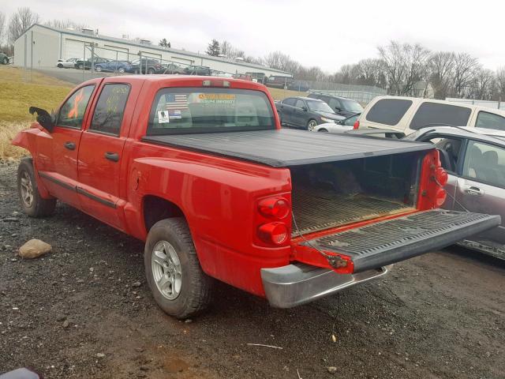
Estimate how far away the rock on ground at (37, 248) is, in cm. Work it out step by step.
Edge pixels: (18, 255), (50, 244)
Physical size ≈ 33.6 cm
Size in the image = √((50 − 18)² + (255 − 244)²) = 34 px
Focal length ≈ 470 px
Distance from the camera = focal length × physical size / size in the image = 470 × 33.6 / 34 = 464.5 cm
